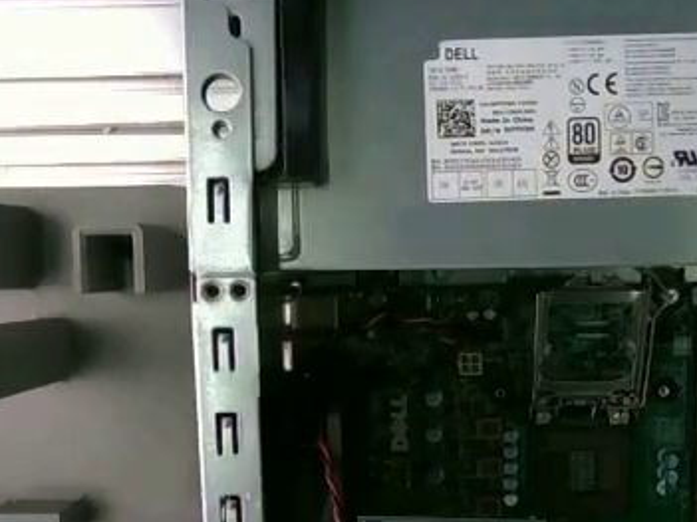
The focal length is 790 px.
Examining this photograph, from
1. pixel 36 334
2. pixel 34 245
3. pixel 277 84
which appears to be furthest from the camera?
pixel 34 245

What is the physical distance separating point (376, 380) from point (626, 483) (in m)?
0.125

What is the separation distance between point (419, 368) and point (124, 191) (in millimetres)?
160

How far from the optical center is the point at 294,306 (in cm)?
33.4

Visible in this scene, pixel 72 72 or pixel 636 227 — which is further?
pixel 72 72

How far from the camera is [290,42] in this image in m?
0.207

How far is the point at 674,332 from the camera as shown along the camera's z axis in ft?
1.124

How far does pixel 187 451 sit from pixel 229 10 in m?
0.235

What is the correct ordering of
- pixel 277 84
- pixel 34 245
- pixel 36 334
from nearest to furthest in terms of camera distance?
1. pixel 277 84
2. pixel 36 334
3. pixel 34 245

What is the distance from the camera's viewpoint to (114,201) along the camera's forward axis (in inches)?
15.08

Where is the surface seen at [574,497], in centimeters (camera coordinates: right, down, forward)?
(10.4, 10.9, 34.6)

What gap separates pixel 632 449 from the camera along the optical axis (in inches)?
13.55

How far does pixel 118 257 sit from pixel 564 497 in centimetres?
23.0

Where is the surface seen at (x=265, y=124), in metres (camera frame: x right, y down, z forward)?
(-0.021, -0.034, 0.206)

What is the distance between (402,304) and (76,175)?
0.167 metres

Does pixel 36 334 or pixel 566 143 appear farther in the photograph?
pixel 36 334

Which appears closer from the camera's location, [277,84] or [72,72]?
[277,84]

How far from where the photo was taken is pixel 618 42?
209 mm

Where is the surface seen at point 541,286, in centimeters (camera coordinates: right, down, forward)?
(8.7, 1.2, 34.8)

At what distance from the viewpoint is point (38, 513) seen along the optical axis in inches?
14.33

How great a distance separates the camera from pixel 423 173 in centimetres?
21.5

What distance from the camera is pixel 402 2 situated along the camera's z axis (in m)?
0.216

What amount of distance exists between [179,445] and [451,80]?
240 mm
